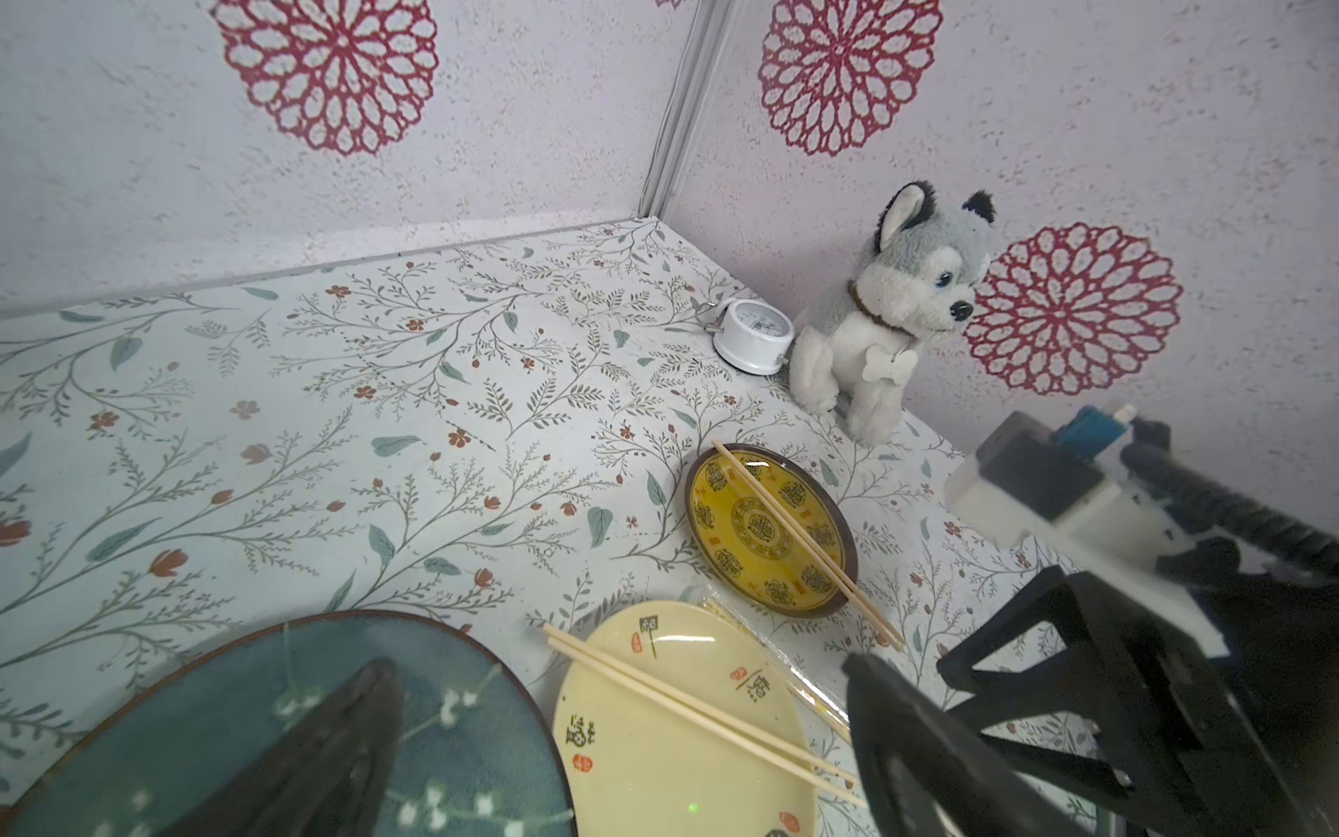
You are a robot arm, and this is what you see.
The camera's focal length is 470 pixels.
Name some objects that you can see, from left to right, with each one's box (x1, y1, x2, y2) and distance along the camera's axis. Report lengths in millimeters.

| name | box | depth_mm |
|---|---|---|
| dark green plate | [9, 611, 576, 837] | 224 |
| pale yellow plate | [553, 601, 817, 837] | 249 |
| yellow brown plate | [685, 444, 858, 618] | 376 |
| small white clock | [711, 299, 795, 375] | 514 |
| gray husky plush toy | [789, 181, 994, 446] | 421 |

